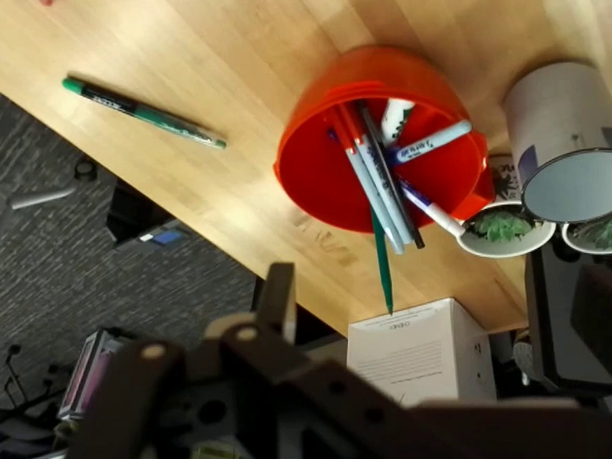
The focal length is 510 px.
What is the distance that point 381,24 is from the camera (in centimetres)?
34.4

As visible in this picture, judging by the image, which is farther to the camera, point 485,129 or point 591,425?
point 485,129

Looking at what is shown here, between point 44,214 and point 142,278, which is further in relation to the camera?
point 142,278

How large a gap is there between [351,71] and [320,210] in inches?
4.56

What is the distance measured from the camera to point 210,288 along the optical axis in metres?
2.859

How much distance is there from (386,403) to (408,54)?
11.83 inches

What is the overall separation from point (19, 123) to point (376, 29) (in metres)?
2.032

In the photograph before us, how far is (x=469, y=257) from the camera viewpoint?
55.0 centimetres

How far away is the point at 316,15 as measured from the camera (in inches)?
13.59

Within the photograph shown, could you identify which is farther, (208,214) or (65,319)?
(65,319)

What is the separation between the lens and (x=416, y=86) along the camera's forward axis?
299 mm

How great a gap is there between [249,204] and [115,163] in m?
0.129

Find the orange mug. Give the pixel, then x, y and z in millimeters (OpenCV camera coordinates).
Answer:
[320, 176], at (12, -41, 397)

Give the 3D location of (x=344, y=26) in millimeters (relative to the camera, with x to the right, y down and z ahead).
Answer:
(27, -140, 348)

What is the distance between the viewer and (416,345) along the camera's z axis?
62.4 centimetres

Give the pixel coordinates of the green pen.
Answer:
[383,266]

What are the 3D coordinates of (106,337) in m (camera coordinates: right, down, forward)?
(-1.322, 0.718, 3.511)

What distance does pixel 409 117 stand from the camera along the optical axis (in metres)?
0.357

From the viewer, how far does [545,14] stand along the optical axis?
0.323 m
